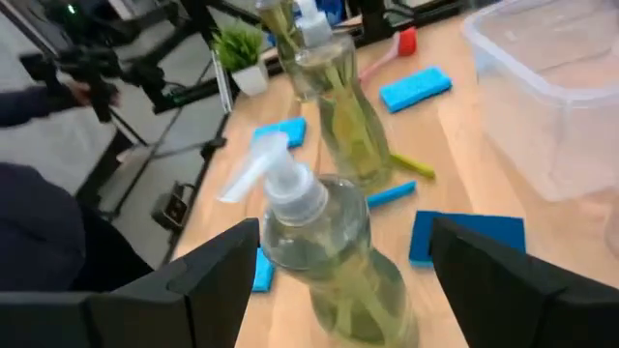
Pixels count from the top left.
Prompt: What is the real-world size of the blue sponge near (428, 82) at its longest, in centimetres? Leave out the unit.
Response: 10.6

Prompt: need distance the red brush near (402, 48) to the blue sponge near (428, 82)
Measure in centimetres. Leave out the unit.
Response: 14.6

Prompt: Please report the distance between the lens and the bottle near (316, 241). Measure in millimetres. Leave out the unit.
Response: 147

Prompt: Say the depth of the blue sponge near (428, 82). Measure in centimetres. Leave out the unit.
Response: 50.6

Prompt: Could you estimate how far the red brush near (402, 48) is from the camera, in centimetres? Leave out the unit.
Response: 61.3

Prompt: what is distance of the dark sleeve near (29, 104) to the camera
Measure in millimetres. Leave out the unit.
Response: 658

